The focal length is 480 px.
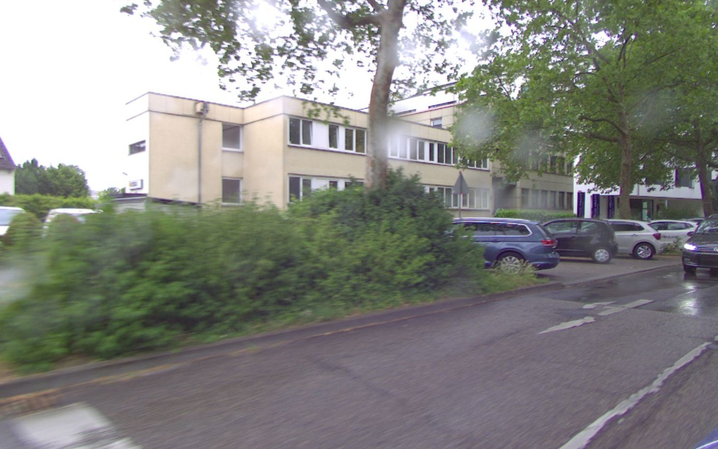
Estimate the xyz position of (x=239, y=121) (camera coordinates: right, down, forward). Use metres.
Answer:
(-6.39, -5.30, 25.13)

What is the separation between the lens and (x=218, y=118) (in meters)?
24.2

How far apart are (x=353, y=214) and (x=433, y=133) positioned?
73.2ft

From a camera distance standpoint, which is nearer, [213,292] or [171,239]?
[171,239]

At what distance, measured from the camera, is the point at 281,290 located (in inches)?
266

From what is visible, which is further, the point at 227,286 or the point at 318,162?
the point at 318,162

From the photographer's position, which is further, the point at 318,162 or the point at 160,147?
the point at 318,162

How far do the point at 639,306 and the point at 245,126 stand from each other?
20997 millimetres

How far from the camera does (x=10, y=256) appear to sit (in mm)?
5445

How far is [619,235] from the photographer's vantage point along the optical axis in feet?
55.2

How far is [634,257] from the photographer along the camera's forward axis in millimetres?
18678

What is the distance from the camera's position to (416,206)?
9798 mm

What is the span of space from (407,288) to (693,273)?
10390 millimetres

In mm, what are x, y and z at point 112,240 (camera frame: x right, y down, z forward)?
(-2689, 168, 5029)

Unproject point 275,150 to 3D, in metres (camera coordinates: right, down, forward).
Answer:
(-4.10, -3.48, 23.31)

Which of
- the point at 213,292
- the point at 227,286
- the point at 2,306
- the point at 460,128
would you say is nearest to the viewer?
the point at 2,306

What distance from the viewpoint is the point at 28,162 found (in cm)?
6752

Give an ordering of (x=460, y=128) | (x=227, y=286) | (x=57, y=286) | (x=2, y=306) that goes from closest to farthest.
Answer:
(x=57, y=286) → (x=2, y=306) → (x=227, y=286) → (x=460, y=128)

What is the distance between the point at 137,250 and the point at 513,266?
817 centimetres

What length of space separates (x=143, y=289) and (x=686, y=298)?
30.9 ft

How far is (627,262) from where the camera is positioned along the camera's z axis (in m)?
16.8

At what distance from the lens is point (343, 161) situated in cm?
2562

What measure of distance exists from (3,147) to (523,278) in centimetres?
5474
